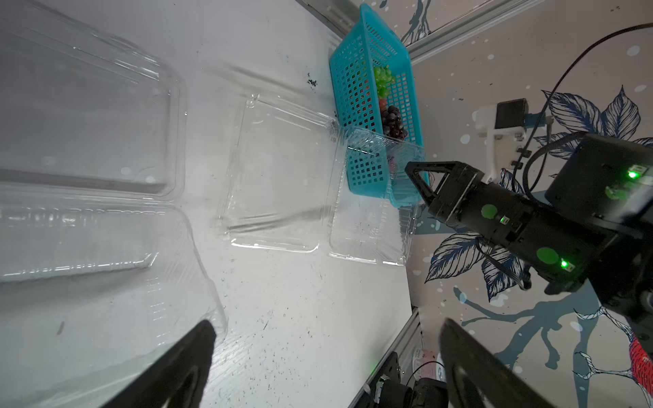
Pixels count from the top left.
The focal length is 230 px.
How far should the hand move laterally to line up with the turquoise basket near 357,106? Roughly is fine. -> My estimate is 6 centimetres to the right.
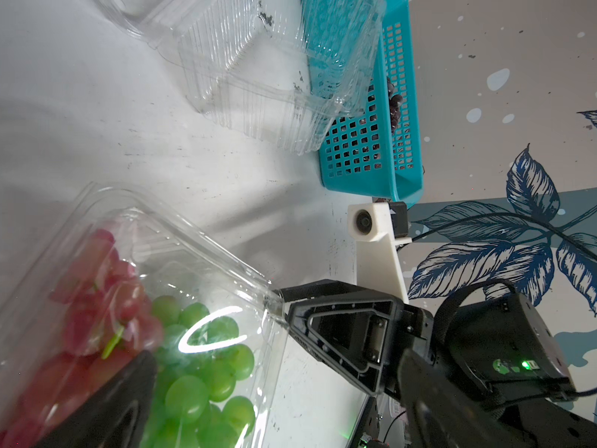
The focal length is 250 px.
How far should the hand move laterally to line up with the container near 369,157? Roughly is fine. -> My estimate is 12 centimetres to the right.
